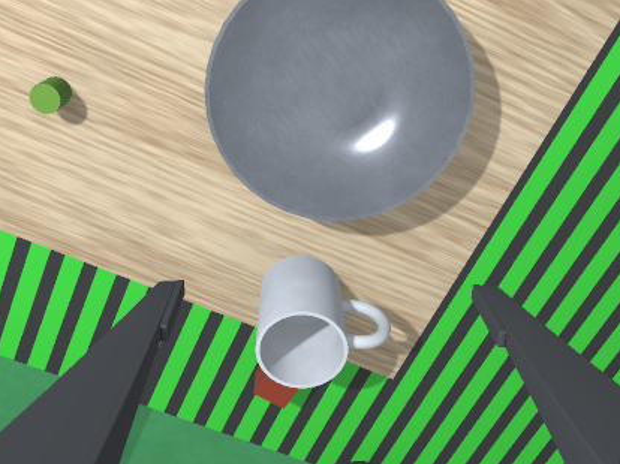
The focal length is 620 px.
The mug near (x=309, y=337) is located 35.9 cm from the end effector's fingertips.
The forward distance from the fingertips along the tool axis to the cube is 29.4 cm.
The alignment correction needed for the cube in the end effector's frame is 2.7 cm to the left and 25.5 cm down.
